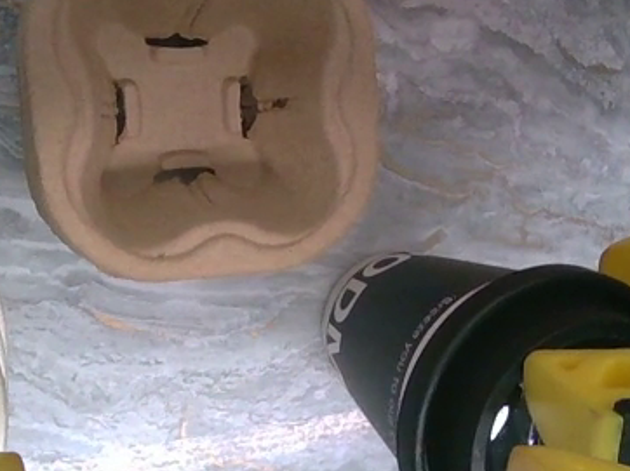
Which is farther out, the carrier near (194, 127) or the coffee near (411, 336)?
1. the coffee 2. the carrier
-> 2. the carrier
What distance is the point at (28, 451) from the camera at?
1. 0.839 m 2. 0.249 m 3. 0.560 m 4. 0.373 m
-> 2. 0.249 m
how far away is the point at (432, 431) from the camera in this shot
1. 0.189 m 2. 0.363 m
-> 1. 0.189 m
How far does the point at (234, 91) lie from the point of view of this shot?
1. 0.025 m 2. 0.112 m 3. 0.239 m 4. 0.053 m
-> 3. 0.239 m
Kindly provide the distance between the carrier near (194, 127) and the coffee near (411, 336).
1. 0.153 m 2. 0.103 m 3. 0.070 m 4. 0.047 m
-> 2. 0.103 m
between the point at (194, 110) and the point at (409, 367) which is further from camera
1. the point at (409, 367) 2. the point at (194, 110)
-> 2. the point at (194, 110)
